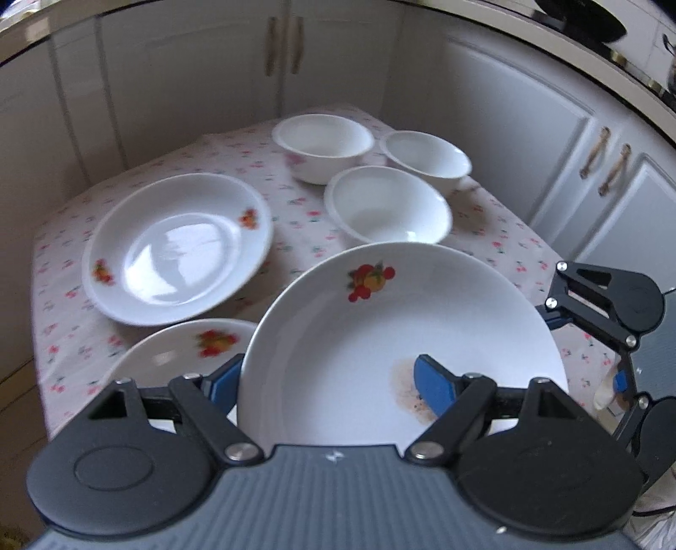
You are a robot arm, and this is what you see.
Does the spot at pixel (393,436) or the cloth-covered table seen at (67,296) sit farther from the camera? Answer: cloth-covered table seen at (67,296)
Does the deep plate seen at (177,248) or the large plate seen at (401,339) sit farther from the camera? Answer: deep plate
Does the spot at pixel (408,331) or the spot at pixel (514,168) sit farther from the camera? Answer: spot at pixel (514,168)
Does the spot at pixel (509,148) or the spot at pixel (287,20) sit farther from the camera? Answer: spot at pixel (509,148)
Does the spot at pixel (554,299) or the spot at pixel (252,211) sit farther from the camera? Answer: spot at pixel (252,211)
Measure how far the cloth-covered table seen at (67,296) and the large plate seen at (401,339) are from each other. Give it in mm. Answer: 308
